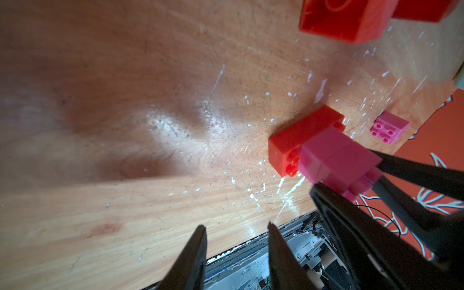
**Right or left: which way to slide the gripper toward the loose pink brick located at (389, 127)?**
From what I can see, right.

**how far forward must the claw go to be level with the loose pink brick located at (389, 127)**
14.7 centimetres in the pointing direction.

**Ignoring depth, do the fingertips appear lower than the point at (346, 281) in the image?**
No.

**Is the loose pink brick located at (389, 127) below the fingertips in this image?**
No.

